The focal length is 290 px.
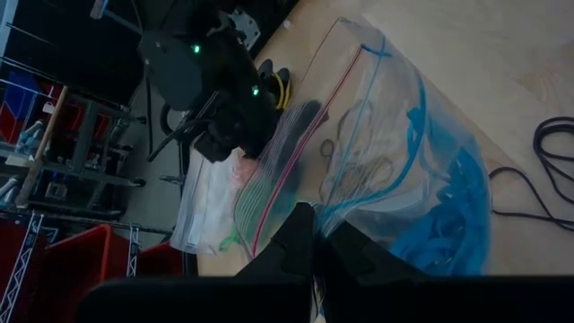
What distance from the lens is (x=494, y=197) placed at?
0.223m

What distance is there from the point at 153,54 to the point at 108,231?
3.684 ft

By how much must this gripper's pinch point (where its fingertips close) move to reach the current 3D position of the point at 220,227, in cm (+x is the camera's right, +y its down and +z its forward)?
(-12.0, 8.3, 35.6)

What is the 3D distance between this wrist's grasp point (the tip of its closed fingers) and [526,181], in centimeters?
19.4

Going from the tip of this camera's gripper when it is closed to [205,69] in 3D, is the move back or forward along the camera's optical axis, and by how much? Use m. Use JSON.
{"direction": "forward", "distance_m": 0.156}

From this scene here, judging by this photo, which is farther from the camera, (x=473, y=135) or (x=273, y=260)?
(x=473, y=135)

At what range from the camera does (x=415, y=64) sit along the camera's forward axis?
0.311 m

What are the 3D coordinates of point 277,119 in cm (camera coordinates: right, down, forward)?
(-1.3, -5.2, 34.4)

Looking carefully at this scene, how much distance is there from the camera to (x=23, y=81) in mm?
3478

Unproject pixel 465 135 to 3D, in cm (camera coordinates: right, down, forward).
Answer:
(15.5, -2.5, 25.2)

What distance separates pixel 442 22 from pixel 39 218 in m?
1.325

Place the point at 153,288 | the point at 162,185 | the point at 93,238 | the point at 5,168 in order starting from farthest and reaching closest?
the point at 5,168 → the point at 162,185 → the point at 93,238 → the point at 153,288

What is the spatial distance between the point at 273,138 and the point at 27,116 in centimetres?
450.2

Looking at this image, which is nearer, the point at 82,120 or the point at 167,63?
the point at 167,63

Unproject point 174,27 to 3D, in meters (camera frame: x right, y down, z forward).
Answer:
(-0.115, -0.137, 0.288)

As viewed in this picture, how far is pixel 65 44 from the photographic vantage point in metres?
3.523

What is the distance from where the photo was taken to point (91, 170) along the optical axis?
10.940 feet

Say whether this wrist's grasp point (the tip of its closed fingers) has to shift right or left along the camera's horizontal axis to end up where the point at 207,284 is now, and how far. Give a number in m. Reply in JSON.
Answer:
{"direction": "left", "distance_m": 0.020}

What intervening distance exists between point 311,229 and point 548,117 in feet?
0.769

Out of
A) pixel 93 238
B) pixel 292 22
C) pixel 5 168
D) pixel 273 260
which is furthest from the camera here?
pixel 5 168

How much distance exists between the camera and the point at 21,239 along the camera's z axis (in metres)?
0.966

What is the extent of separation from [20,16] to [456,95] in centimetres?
471.9

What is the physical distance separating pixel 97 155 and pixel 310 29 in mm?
3945

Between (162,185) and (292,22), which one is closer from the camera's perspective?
(292,22)

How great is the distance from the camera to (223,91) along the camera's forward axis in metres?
0.294

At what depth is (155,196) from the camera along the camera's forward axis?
2884 millimetres

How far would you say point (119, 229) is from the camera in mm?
1232
